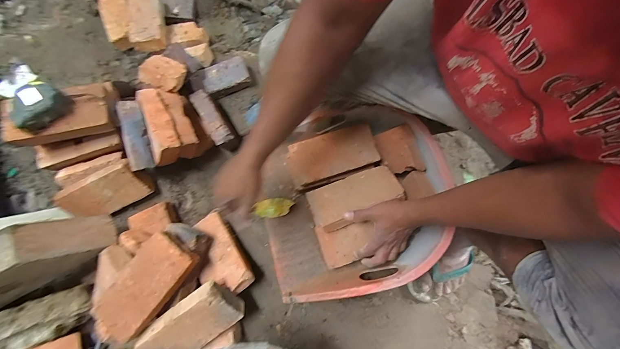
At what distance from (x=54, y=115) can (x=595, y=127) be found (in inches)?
33.04

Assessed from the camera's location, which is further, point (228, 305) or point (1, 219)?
point (1, 219)

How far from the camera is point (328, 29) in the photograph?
348 millimetres

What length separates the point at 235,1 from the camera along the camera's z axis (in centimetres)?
89.0

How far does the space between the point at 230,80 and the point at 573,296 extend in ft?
2.556

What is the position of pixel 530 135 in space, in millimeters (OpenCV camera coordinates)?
(235, -42, 312)

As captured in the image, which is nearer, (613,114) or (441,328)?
(613,114)

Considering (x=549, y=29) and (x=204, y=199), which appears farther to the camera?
(x=204, y=199)

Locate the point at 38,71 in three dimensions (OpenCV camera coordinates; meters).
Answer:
(-0.825, -0.313, 0.887)

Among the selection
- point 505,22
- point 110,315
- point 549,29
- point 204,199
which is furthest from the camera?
point 204,199

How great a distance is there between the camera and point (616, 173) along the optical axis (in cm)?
25.9

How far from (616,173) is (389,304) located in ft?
1.793

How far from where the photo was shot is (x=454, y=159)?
2.679ft

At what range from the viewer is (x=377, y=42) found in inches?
18.36

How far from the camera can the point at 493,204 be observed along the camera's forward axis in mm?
405

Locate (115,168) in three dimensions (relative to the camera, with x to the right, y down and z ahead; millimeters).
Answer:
(-446, -14, 671)

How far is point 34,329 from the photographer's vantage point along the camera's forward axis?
0.634 meters

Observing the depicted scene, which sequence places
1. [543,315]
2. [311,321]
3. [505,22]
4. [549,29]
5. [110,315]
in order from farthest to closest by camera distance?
[311,321], [110,315], [543,315], [505,22], [549,29]

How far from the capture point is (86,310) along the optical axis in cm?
69.6

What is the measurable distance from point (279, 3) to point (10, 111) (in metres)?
0.733

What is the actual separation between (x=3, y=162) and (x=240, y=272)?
889 mm

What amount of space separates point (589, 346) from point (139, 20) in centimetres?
108.2

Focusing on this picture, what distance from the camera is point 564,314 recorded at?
354 mm
